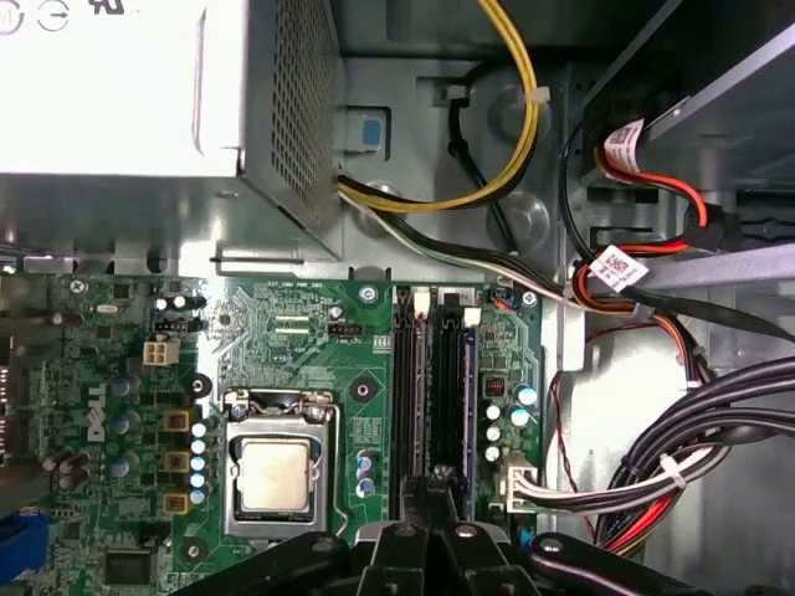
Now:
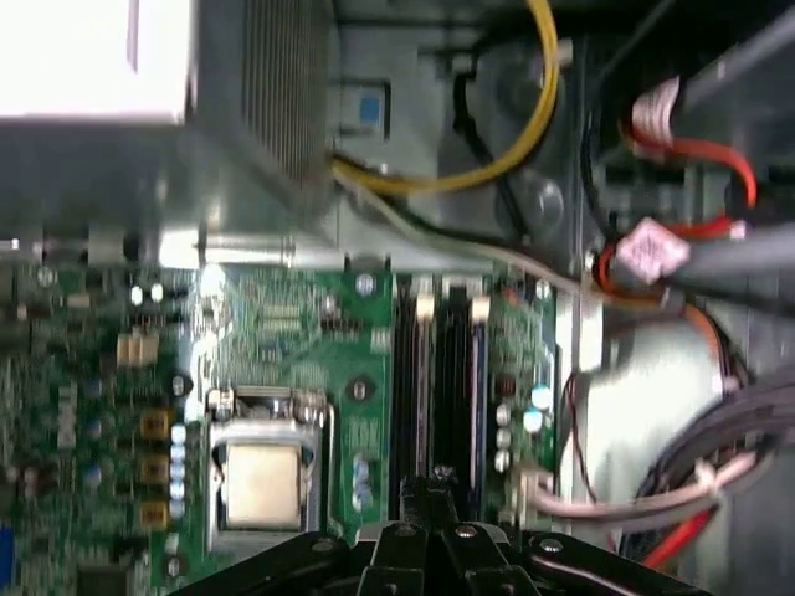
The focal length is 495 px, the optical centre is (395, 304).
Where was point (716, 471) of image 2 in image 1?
[678, 463]
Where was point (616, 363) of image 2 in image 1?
[598, 364]
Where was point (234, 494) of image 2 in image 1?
[248, 485]
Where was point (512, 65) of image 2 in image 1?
[502, 92]
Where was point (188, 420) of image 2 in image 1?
[206, 416]
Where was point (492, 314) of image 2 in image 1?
[483, 321]
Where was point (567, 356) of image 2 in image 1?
[552, 358]
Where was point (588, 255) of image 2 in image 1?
[570, 266]
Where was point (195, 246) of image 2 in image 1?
[213, 259]
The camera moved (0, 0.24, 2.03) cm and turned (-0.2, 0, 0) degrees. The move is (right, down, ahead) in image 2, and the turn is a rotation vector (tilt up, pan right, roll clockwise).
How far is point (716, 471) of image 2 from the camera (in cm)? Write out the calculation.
In image 1: (678, 463)
Lens distortion: small
Without the rotation = (678, 463) rotated by (0.2, 0, 0) degrees = (678, 461)
Disparity in x = 678 - 716 = -38 px
Pixels from centre = 678 - 395 = 283 px
Depth = (focal length * move right - pixels from centre * move ahead) / disparity = (495 * 0 - 283 * 2.03) / (-38) = (0 - 574.49) / (-38) = -574.49 / (-38) = 15.1 cm
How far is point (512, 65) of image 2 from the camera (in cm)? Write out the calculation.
In image 1: (502, 92)
Lens distortion: small
Without the rotation = (502, 92) rotated by (0.2, 0, 0) degrees = (502, 90)
Disparity in y = 90 - 65 = 25 px
Pixels from centre = 90 - 304 = -214 px
Depth = (focal length * move down - pixels from centre * move ahead) / disparity = (495 * 0.24 - (-214) * 2.03) / 25 = (118.8 - (-434.42)) / 25 = 553.22 / 25 = 22.1 cm
